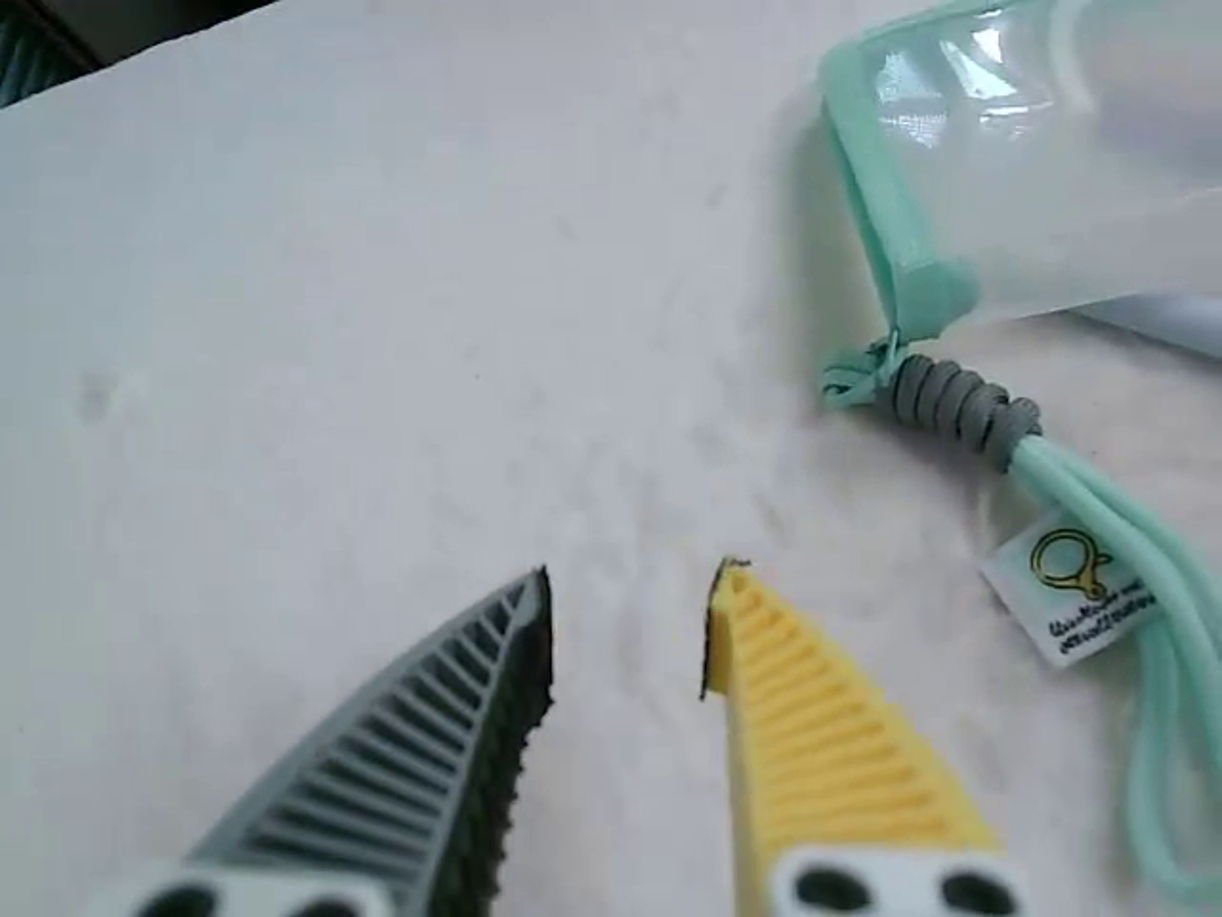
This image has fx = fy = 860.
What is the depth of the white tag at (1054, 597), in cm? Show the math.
Actual size ≈ 2.5 cm
Edge pixels: (1020, 624), (1112, 553)
Apparent size = √((1112 − 1020)² + (624 − 553)²) = 116 px
Depth = focal length × actual size / apparent size = 860 × 2.5 / 116 = 18.5 cm
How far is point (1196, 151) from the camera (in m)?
0.237
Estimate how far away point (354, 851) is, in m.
0.083
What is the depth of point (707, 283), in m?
0.271
